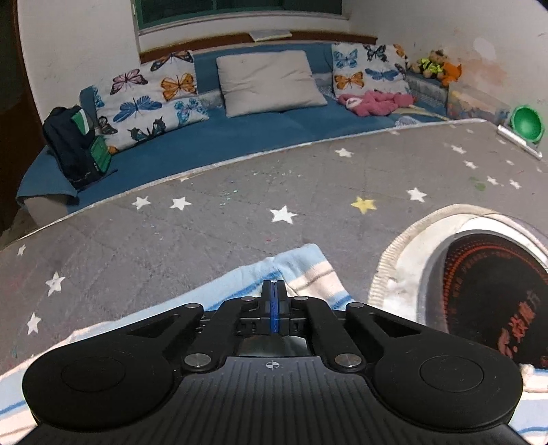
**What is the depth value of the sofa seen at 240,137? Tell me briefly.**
The depth of the sofa seen at 240,137 is 1121 millimetres.

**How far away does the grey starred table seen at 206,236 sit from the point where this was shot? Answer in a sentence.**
The scene depth at the grey starred table seen at 206,236 is 230 millimetres.

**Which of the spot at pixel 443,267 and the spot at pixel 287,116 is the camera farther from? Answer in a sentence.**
Between the spot at pixel 443,267 and the spot at pixel 287,116, the more distant from the lens is the spot at pixel 287,116.

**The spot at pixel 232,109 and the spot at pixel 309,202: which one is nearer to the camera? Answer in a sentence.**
Looking at the spot at pixel 232,109 and the spot at pixel 309,202, the camera sits closer to the spot at pixel 309,202.

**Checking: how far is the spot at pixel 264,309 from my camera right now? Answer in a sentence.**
The spot at pixel 264,309 appears at a camera distance of 101 millimetres.

